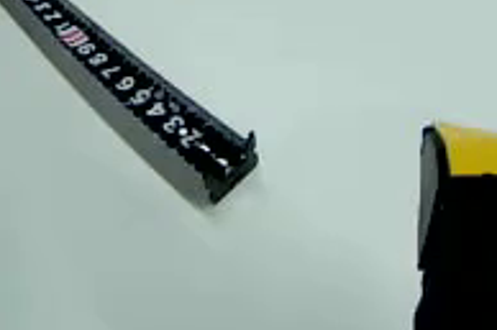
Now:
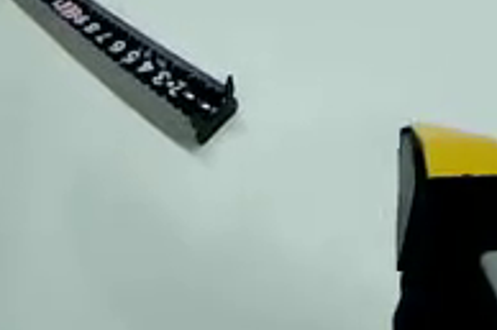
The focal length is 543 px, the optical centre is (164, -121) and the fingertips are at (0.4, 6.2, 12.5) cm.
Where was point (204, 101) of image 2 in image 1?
[220, 155]
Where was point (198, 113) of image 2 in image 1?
[212, 168]
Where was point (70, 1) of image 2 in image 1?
[75, 25]
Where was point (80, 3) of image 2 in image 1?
[86, 29]
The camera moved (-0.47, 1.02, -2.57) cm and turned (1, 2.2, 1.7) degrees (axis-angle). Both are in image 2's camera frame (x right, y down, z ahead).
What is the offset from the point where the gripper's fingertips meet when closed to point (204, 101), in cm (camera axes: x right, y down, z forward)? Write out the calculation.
Same point in image 1: (220, 155)
Lens distortion: too large to triangulate
Estimated depth ≈ 20.5 cm
Right of the camera ≈ 1.6 cm
Down from the camera ≈ 8.9 cm
Offset = (right, down, depth) − fingertips = (1.6, 8.9, 20.5) − (0.4, 6.2, 12.5) = (1.2, 2.7, 8.0) cm
Between the fingers? no
